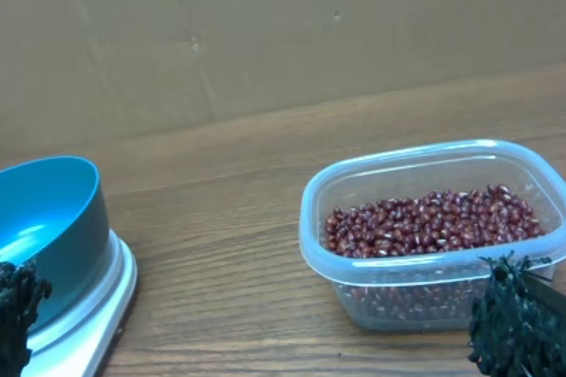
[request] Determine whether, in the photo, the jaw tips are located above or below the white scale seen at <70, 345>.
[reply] Above.
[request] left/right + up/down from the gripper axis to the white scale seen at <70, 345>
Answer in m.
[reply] Left: 0.133 m / down: 0.196 m.
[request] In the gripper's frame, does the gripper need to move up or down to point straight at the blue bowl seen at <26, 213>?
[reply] Down.
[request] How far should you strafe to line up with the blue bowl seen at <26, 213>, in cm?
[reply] Left: 21.2 cm.
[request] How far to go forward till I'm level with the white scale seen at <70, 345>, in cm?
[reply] 14.8 cm.
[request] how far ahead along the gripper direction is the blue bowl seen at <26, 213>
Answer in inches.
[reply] 10.4 in.
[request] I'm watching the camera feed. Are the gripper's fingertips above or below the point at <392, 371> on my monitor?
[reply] Above.
